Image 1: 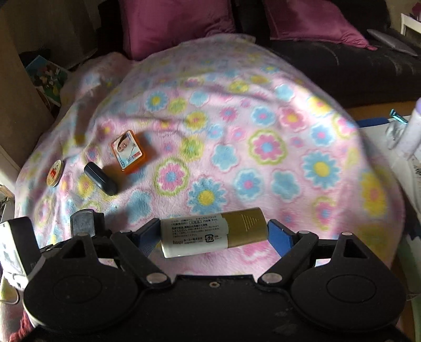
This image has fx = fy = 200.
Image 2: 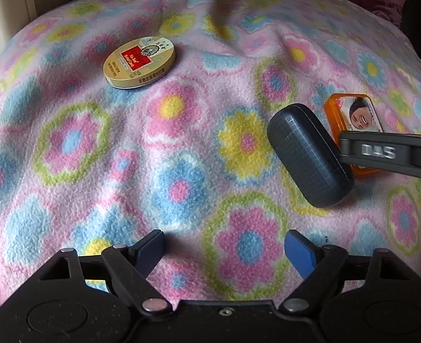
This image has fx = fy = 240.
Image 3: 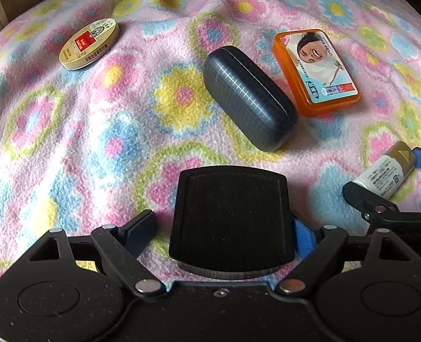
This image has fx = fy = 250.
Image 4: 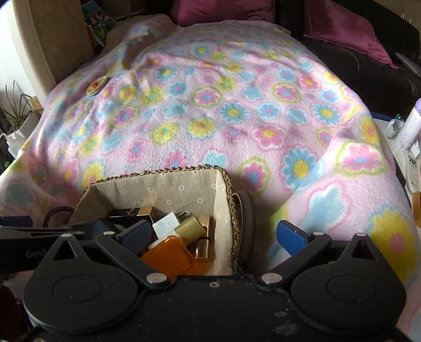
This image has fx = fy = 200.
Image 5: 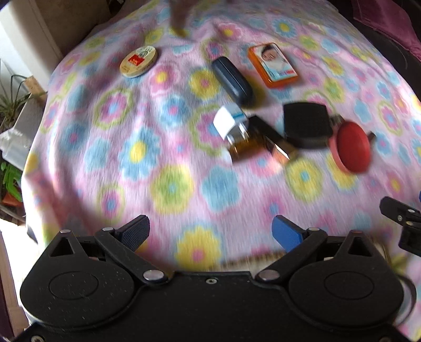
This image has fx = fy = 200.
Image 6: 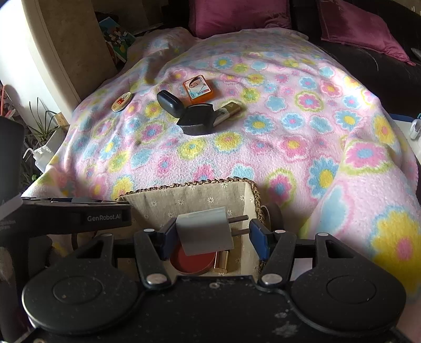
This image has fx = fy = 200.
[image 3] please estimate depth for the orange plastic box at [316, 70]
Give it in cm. 18.2 centimetres.
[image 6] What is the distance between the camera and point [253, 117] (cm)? 40.0 centimetres.
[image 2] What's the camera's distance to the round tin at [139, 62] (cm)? 20.6 centimetres.
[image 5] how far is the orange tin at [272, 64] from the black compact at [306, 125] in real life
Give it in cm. 12.7 centimetres.
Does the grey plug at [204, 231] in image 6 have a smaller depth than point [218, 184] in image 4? Yep.
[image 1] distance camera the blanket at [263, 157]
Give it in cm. 32.5 centimetres.
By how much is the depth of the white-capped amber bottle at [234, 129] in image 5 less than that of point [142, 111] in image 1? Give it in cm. 21.4 centimetres.
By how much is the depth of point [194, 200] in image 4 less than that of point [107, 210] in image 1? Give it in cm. 4.2 centimetres.
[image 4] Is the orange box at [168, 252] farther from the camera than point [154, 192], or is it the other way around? Point [154, 192].
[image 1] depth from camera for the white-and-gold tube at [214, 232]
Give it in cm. 12.6 centimetres.
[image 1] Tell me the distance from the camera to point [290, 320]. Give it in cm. 3.8 centimetres.
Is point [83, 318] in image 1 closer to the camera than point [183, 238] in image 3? Yep.
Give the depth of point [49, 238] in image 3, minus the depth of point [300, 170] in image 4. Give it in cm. -19.2 centimetres.
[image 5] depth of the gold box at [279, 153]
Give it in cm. 22.7 centimetres.
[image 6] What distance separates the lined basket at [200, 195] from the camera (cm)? 28.1 centimetres.
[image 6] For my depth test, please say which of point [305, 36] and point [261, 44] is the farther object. Point [305, 36].
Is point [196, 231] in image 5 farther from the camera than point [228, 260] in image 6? Nope.
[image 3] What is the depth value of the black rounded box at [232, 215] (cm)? 12.5 centimetres.
